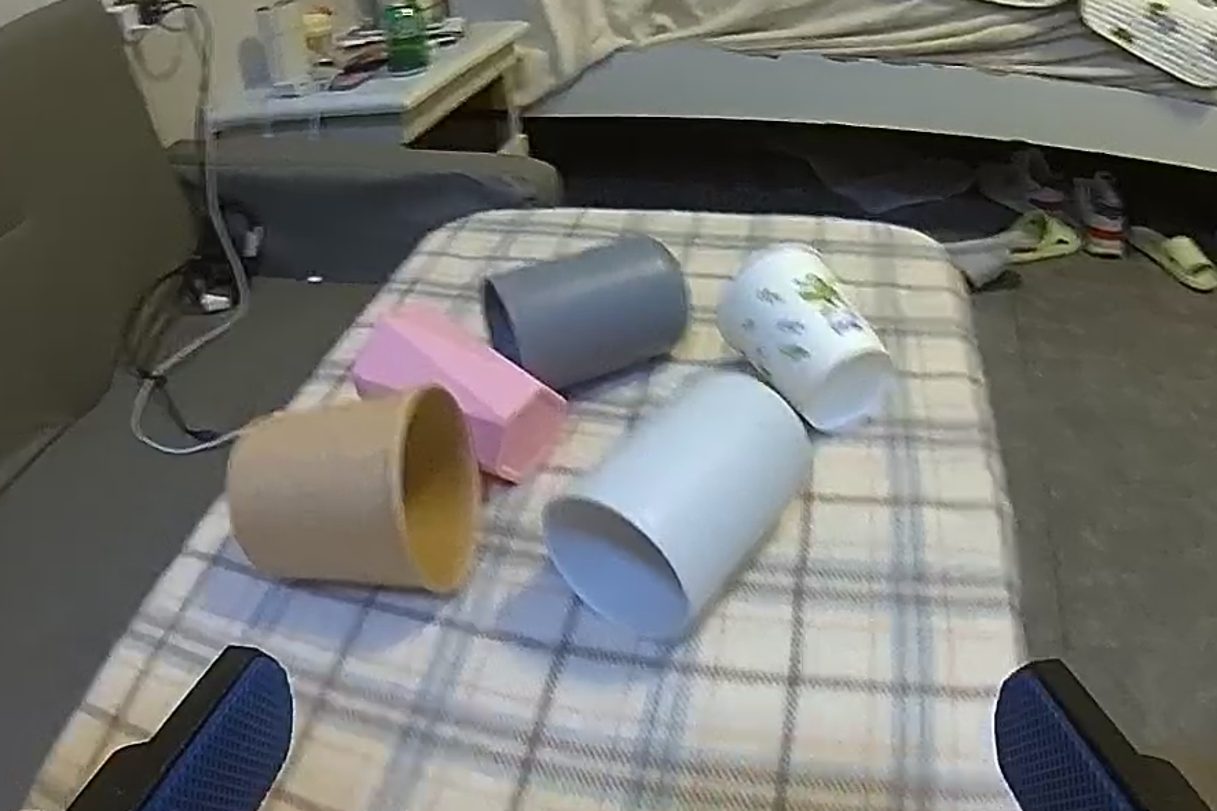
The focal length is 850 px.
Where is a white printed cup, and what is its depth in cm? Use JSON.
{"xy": [788, 318], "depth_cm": 41.6}
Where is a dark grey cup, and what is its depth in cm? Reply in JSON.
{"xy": [597, 312], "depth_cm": 44.1}
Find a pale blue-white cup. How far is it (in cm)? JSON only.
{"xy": [651, 535], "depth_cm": 29.1}
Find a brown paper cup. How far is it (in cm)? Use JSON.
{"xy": [354, 491], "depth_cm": 31.3}
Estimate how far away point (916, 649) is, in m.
0.32
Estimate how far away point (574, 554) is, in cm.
33.4
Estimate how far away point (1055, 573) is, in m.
0.96
